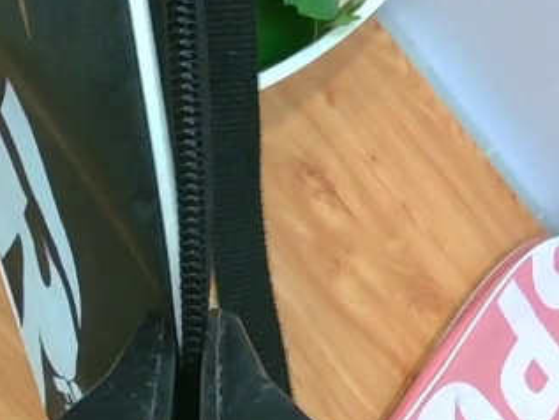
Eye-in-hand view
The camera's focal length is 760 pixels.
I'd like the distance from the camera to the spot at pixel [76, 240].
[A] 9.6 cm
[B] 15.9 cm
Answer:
B
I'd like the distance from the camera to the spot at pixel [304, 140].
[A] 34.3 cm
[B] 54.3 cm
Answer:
B
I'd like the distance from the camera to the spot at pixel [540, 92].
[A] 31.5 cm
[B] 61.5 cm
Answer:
B
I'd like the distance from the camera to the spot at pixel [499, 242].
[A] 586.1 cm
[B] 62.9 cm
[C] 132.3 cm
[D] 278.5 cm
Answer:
B
